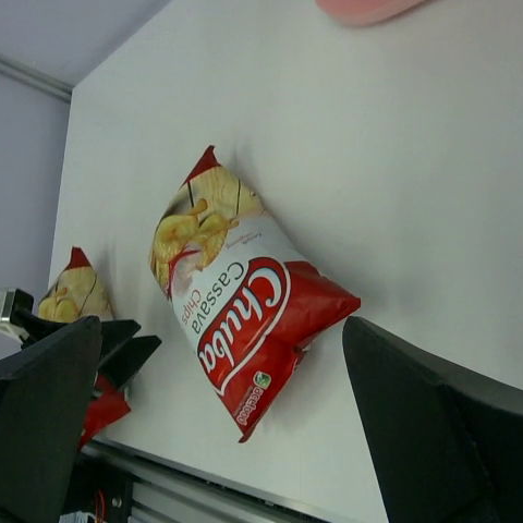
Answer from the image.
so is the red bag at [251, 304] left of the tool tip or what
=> No.
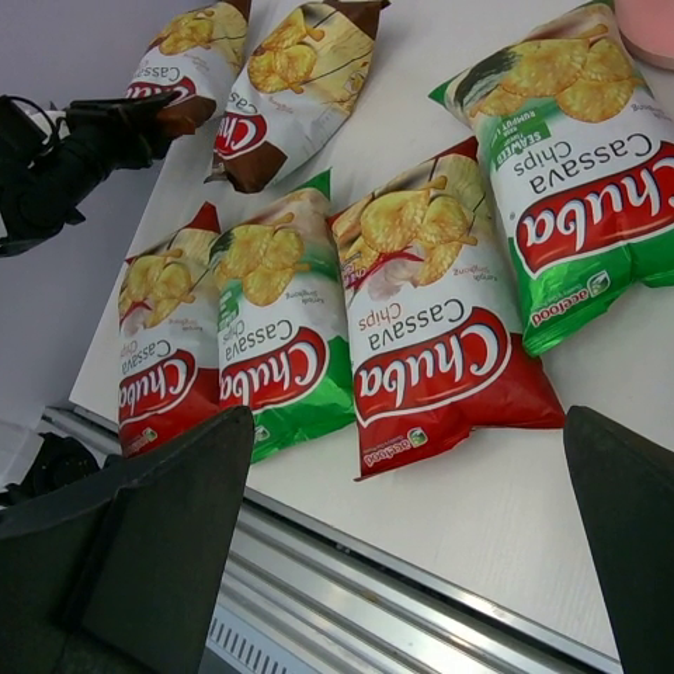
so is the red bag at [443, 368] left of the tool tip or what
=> No.
